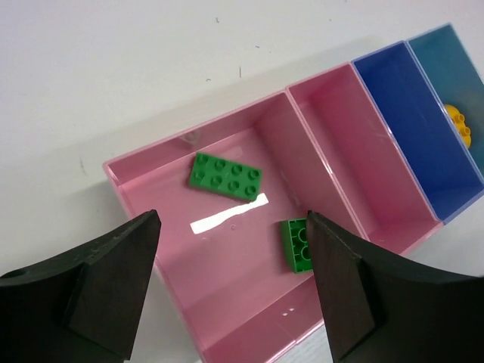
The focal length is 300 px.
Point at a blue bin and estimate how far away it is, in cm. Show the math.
Location: (446, 172)
Edges: (380, 51), (465, 207)
Size in pixels = sqrt((465 - 380)^2 + (207 - 51)^2) = 178 px
True size ≈ 16.6 cm
Depth = focal length * true size / size in pixels = 300 * 16.6 / 178 = 28.0 cm
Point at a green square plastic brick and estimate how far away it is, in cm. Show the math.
Location: (214, 174)
Edges: (192, 168), (259, 187)
Size in pixels = sqrt((259 - 192)^2 + (187 - 168)^2) = 70 px
True size ≈ 6.3 cm
Depth = focal length * true size / size in pixels = 300 * 6.3 / 70 = 27.0 cm
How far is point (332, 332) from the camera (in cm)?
10.9
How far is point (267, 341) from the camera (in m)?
0.211
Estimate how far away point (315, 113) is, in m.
0.323
